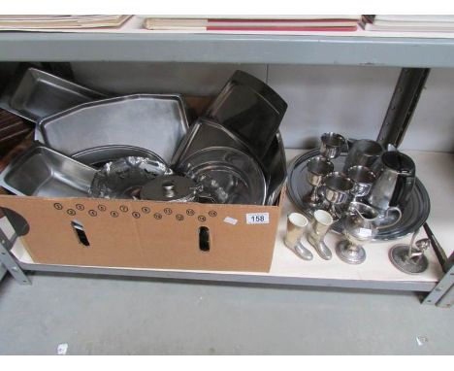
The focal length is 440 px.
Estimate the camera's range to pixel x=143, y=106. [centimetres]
Approximately 110.3 centimeters
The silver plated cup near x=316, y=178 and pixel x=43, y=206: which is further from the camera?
The silver plated cup near x=316, y=178
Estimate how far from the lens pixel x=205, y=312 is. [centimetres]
Approximately 99.0 centimeters
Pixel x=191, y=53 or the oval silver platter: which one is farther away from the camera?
The oval silver platter
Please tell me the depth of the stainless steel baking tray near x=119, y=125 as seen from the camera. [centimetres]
Approximately 110.9 centimeters
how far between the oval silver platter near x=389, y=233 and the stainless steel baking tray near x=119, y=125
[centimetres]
Approximately 70.3 centimeters
